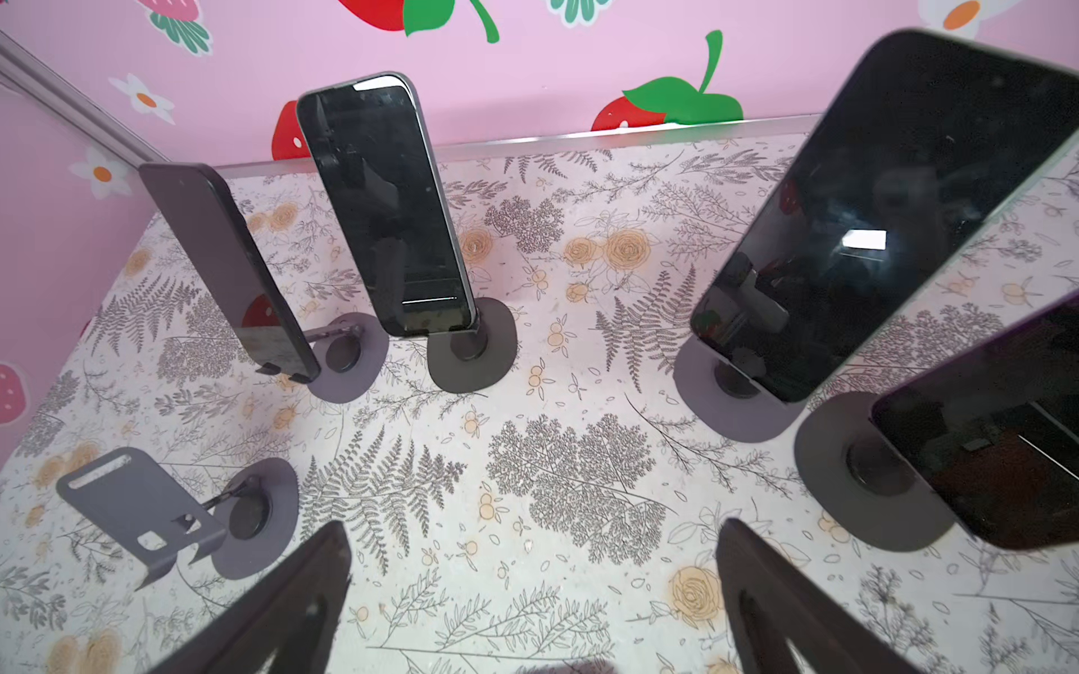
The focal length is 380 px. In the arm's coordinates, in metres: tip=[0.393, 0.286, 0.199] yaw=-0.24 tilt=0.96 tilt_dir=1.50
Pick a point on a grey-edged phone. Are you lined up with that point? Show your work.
Grey-edged phone: at (189, 190)
Going straight down, the gripper lands at: (591, 537)
Offset right in the picture ~ -0.202 m
Offset up in the picture ~ 0.168 m
Picture right, in the arm's axes = (cos(yaw), sin(yaw)) = (cos(-0.24), sin(-0.24)) = (0.971, -0.238)
Picture up, in the arm's axes = (-sin(yaw), cos(yaw)) = (0.238, 0.971)
Move = offset right * picture right + offset up * picture up = -0.202 * (0.971, -0.238) + 0.168 * (0.238, 0.971) = (-0.156, 0.211) m
Goal = tip + move = (0.393, 0.286) + (-0.156, 0.211) = (0.237, 0.497) m
Distance to move = sqrt((-0.156)**2 + 0.211**2) = 0.262 m
Lined up (within 0.02 m)? 0.262 >= 0.02, so no
